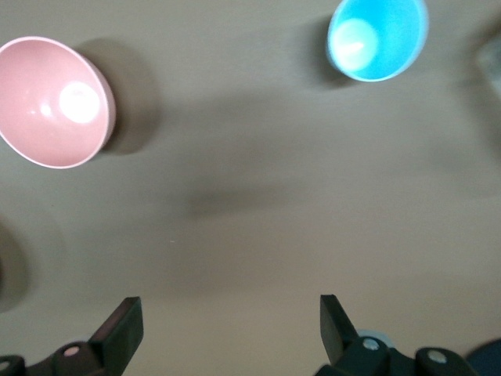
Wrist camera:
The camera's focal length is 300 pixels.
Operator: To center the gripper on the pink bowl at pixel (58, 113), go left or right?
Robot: It's left for the pink bowl at pixel (58, 113).
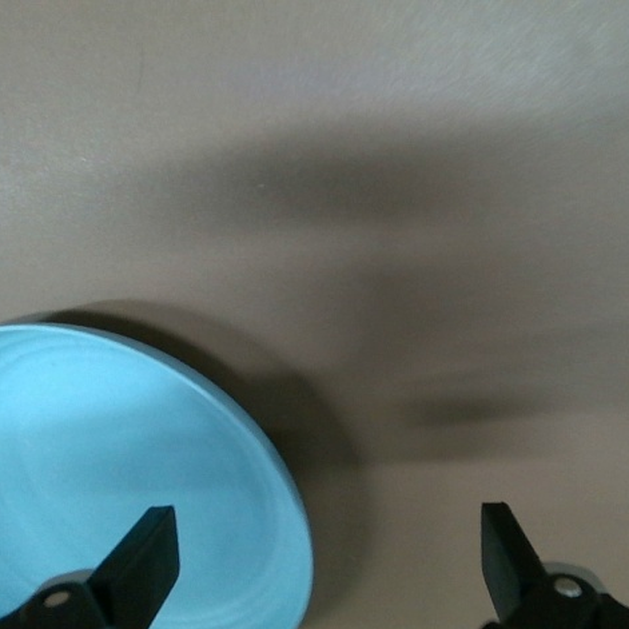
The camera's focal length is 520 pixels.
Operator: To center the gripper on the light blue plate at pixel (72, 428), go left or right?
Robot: It's left for the light blue plate at pixel (72, 428).
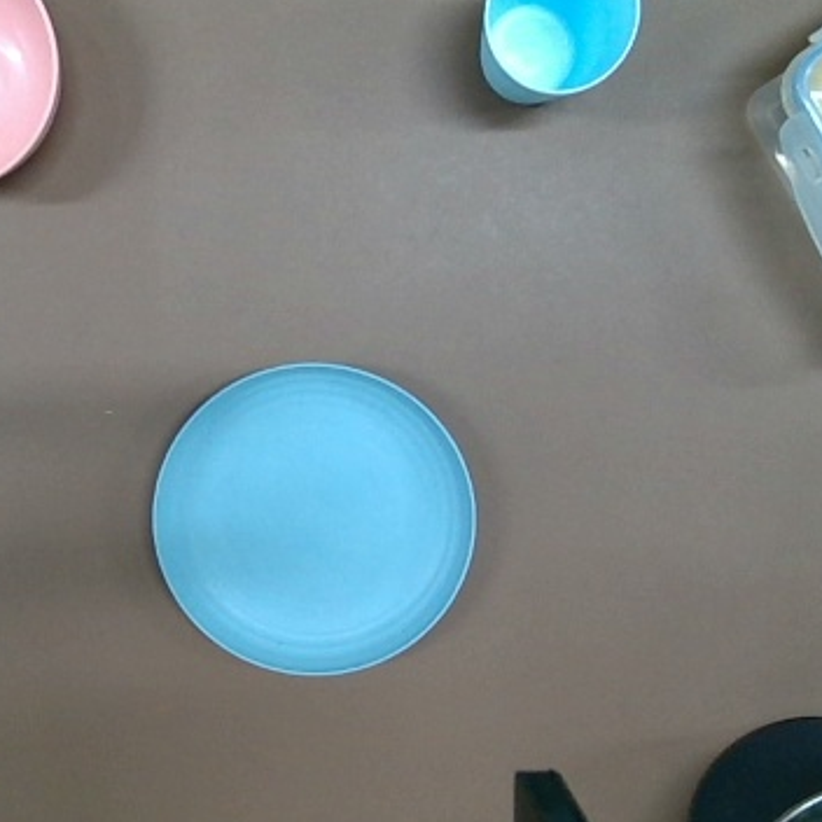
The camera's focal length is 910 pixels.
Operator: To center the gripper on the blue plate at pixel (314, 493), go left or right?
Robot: It's right for the blue plate at pixel (314, 493).
